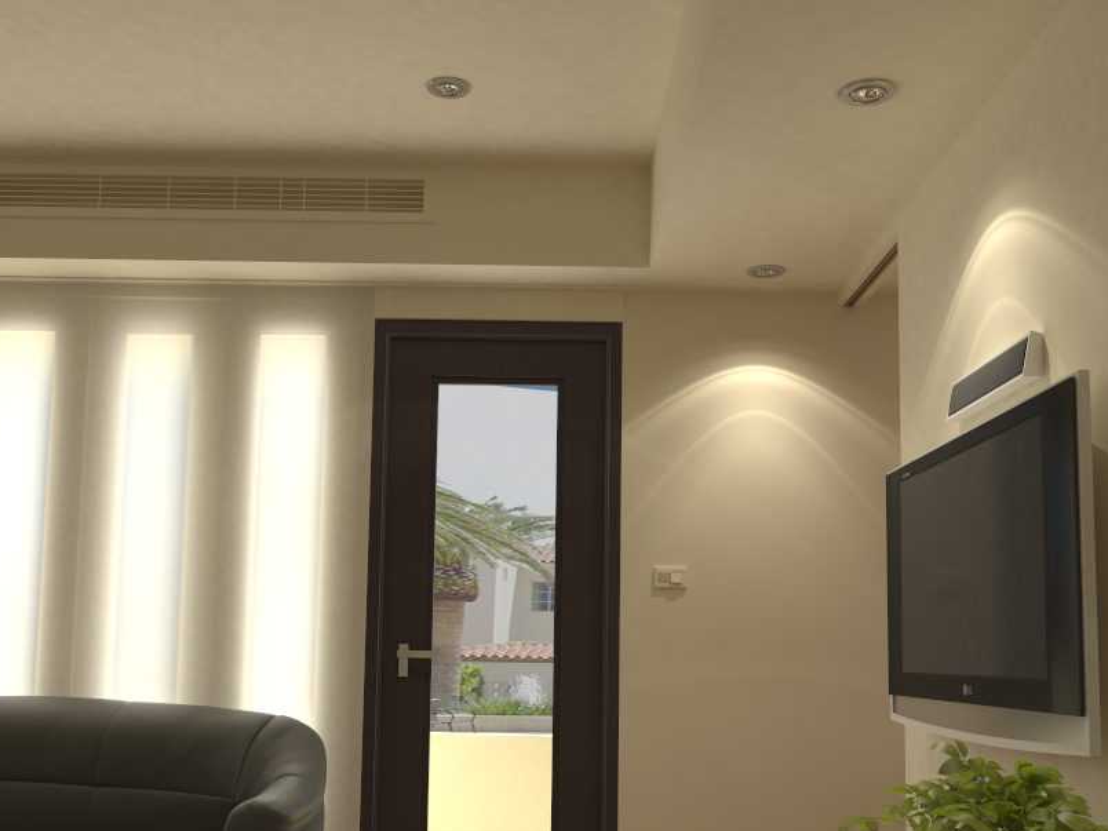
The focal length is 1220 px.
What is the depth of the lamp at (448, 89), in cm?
410.5
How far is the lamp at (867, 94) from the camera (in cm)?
322.9
